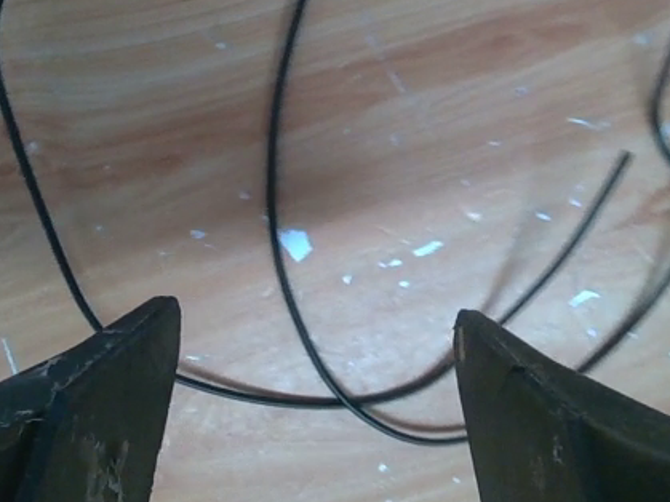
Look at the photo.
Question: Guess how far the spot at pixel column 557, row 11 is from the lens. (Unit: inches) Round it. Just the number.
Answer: 7

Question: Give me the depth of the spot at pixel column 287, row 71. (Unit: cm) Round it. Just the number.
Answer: 17

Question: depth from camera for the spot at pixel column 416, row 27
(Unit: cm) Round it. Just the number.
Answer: 18

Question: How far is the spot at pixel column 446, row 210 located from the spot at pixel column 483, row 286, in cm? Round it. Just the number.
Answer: 3

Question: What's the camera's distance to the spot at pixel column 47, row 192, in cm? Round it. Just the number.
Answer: 17

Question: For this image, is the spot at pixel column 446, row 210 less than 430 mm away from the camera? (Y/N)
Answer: Y

